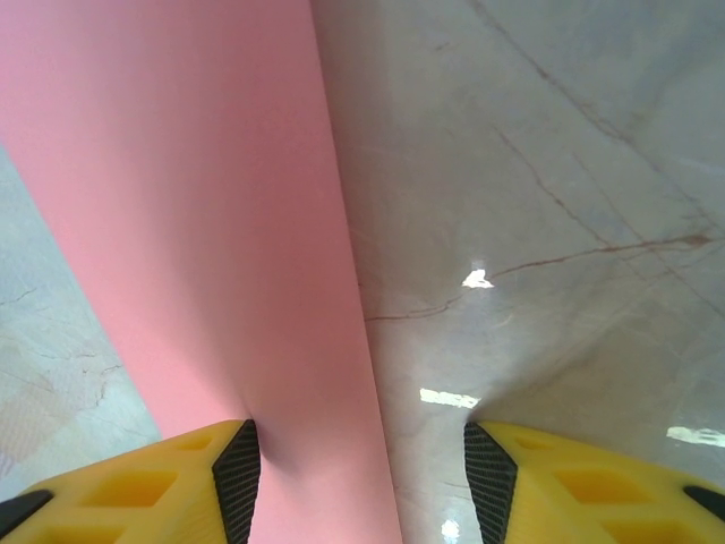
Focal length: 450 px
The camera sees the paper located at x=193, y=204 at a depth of 3.4 inches.
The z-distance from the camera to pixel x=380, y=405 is 3.9 inches.
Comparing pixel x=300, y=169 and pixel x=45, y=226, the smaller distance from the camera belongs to pixel x=300, y=169.
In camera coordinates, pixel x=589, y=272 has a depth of 2.5 inches.
